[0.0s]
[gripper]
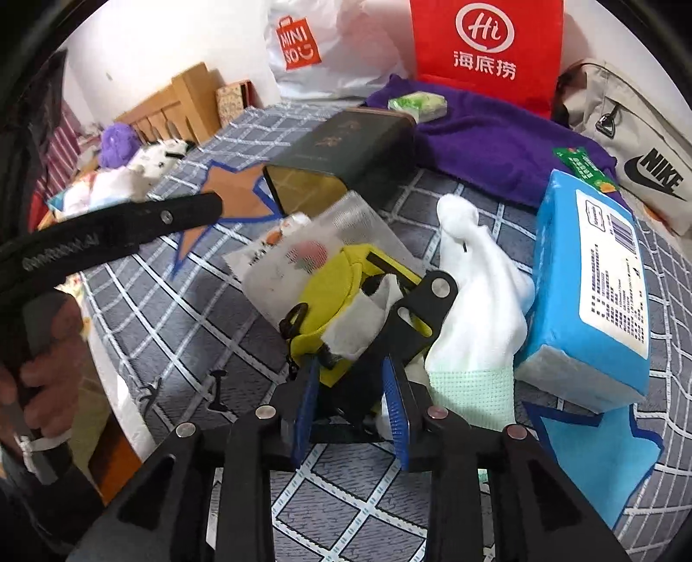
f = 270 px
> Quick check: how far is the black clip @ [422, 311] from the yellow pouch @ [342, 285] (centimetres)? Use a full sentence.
The estimated distance from the yellow pouch @ [342, 285] to the black clip @ [422, 311] is 4.1 cm.
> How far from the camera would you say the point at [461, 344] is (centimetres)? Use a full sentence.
The z-distance from the camera to the point at [461, 344] is 10.8 cm.
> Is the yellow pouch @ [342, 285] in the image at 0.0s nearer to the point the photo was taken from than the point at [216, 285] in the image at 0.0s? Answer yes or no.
yes
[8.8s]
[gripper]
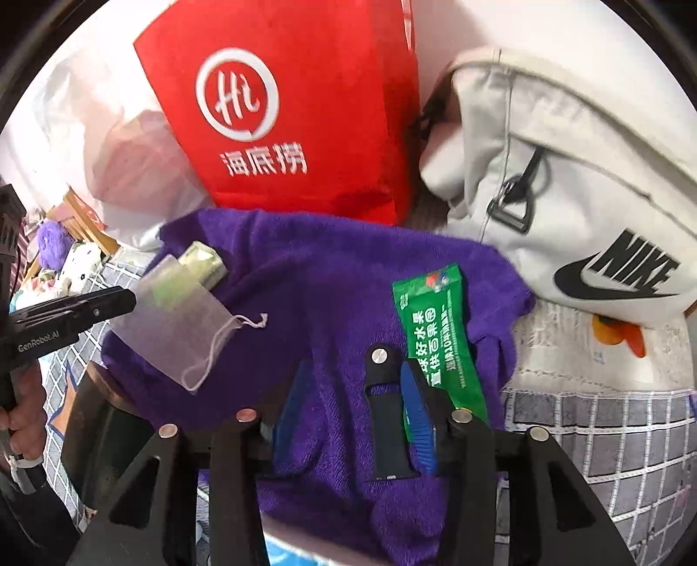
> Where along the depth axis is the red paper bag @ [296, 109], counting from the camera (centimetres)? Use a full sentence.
The range from the camera to the red paper bag @ [296, 109] is 15.2 cm.
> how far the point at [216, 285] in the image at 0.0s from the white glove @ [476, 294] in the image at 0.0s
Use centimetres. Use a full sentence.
In the real scene, the point at [216, 285] in the image at 0.0s and the white glove @ [476, 294] in the image at 0.0s are separated by 18.9 cm, point to point.
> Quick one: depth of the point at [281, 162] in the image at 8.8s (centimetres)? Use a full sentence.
From where the picture was taken, the point at [281, 162] in the image at 8.8s is about 19.7 cm away.
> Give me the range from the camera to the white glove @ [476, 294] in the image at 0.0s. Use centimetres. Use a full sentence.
Along the camera's viewing axis, the white glove @ [476, 294] in the image at 0.0s is 11.5 cm out.
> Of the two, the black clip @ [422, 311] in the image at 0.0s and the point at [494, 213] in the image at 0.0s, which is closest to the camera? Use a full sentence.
Comparing the black clip @ [422, 311] in the image at 0.0s and the point at [494, 213] in the image at 0.0s, the smaller distance from the camera belongs to the black clip @ [422, 311] in the image at 0.0s.
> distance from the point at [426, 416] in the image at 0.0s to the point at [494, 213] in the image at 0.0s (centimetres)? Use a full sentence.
The straight-line distance between the point at [426, 416] in the image at 0.0s and the point at [494, 213] in the image at 0.0s is 19.5 cm.
